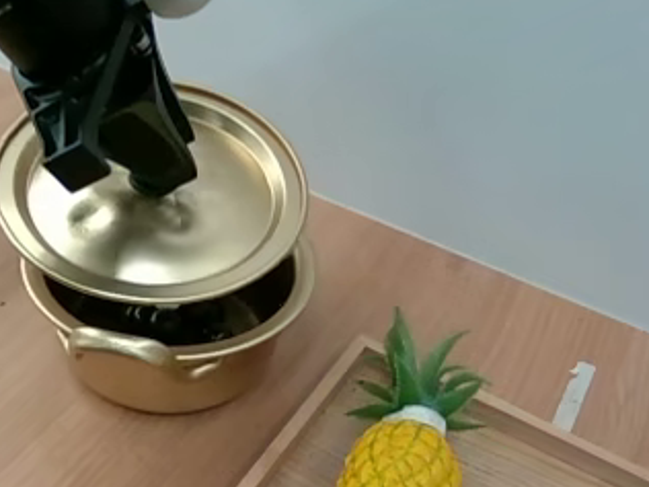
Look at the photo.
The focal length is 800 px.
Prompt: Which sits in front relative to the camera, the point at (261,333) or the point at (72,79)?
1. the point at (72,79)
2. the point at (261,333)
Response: 1

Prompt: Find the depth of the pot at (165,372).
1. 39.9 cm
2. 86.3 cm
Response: 1

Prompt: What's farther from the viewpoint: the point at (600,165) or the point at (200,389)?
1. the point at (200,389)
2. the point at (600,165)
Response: 2

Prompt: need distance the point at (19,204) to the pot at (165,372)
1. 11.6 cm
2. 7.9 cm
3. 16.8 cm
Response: 1

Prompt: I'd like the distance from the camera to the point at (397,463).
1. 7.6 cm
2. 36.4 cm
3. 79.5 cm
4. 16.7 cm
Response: 2

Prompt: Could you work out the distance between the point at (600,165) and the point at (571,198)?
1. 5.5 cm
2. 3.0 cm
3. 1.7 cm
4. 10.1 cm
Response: 2

